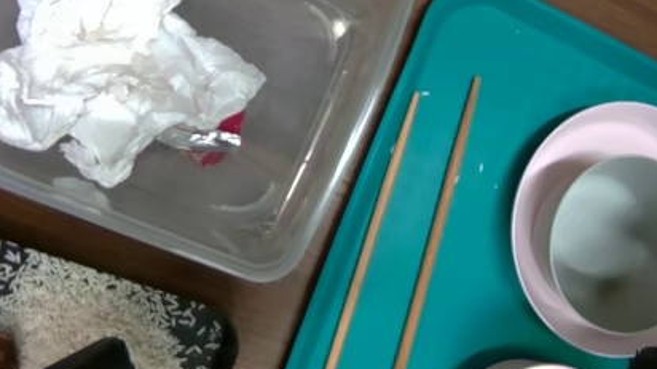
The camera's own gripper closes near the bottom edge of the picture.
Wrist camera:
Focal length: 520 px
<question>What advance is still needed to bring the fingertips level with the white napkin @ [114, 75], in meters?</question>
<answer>0.194 meters</answer>
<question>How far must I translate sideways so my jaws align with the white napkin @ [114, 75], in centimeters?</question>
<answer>left by 14.0 centimeters</answer>
